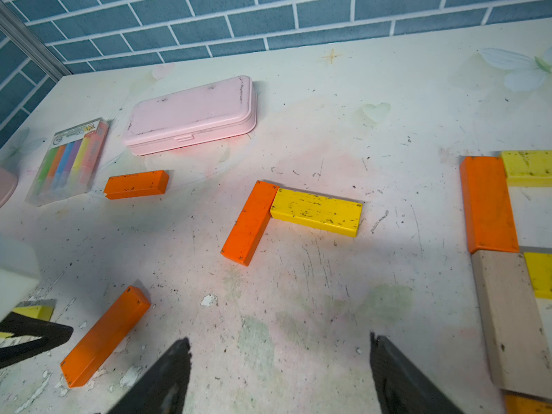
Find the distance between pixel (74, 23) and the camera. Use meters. 0.489m.
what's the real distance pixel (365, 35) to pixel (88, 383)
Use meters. 0.573m.
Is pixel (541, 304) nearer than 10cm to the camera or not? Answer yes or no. No.
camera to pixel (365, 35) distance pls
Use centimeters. 39.9cm.
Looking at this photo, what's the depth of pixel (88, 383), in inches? 8.8in.
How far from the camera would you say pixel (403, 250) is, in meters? 0.214m.
